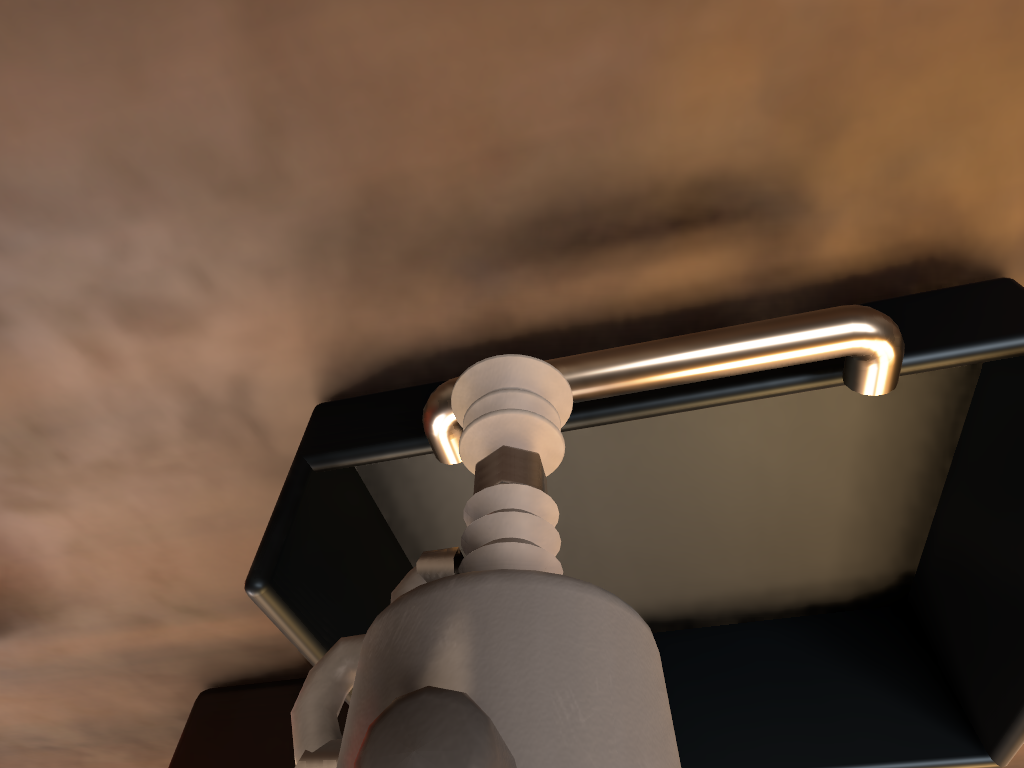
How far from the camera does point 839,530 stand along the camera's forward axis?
0.191 metres

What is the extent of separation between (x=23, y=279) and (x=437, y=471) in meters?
0.113

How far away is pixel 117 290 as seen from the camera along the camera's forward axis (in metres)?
0.147

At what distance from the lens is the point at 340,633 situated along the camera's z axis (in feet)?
0.490

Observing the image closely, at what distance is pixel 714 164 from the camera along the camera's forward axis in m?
0.127

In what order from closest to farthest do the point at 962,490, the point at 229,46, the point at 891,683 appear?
the point at 229,46 → the point at 962,490 → the point at 891,683

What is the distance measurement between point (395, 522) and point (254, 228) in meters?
0.099

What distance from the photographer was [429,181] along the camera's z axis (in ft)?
0.424

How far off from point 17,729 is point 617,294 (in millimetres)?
387

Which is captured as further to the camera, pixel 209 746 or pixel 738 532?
pixel 209 746

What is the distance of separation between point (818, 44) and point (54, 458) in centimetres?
22.8

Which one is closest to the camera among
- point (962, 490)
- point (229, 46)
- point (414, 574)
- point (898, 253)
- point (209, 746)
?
point (414, 574)

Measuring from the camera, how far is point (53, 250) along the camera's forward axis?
0.140 meters

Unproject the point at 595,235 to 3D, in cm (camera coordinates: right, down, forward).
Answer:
(1.9, -3.4, 13.7)

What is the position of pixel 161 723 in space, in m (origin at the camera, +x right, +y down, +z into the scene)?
(-0.180, 0.175, 0.307)

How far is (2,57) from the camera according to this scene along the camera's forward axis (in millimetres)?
115

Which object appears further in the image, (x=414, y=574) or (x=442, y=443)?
(x=442, y=443)

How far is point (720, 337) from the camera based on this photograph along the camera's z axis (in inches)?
4.60

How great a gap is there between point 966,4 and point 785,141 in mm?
35

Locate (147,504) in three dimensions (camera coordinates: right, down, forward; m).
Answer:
(-0.121, 0.040, 0.198)

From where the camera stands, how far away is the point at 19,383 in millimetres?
166

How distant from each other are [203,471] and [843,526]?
0.203 metres

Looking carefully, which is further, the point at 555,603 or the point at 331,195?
the point at 331,195
